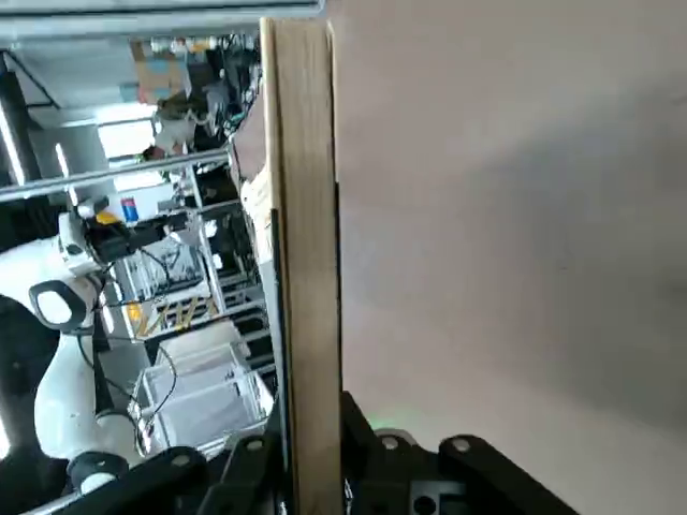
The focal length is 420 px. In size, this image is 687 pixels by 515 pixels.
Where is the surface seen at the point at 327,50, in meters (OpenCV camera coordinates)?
(-0.004, -0.044, 0.086)

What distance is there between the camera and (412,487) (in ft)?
0.317

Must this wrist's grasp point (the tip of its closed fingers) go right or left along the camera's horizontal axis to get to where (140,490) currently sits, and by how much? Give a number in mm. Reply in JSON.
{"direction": "left", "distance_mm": 37}

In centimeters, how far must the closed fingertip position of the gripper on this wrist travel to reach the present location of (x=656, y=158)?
25.8

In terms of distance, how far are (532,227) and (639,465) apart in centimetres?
20.5

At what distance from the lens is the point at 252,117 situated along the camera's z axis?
47.25 inches

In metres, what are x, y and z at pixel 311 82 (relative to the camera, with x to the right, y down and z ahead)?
(-0.007, -0.037, 0.087)

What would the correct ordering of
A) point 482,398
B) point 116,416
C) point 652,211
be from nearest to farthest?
point 652,211, point 482,398, point 116,416

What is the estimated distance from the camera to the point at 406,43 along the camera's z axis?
0.463 m

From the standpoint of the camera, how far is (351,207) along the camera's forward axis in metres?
0.718

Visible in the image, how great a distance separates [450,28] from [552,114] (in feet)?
0.478

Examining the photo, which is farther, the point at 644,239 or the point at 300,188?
the point at 644,239

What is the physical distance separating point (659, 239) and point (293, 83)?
28.5 cm

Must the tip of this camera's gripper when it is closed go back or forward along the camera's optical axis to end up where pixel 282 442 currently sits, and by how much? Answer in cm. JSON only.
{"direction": "back", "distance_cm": 4.2}

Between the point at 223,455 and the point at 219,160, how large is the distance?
1.745 meters

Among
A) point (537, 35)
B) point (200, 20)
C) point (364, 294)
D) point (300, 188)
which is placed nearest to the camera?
point (300, 188)

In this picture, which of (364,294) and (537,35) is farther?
(364,294)

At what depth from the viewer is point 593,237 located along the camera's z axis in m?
0.314

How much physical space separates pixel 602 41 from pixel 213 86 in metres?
1.320

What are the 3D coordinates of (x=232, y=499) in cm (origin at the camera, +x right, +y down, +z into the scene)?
(-2.2, 4.7, 8.1)

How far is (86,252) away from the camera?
623mm

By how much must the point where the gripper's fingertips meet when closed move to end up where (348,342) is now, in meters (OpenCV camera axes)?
(0.016, 0.132, 0.774)

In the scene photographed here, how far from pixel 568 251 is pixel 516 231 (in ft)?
0.181

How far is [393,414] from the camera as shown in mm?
784

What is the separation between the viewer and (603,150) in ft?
0.948

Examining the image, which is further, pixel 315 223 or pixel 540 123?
pixel 540 123

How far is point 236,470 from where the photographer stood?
9.8 cm
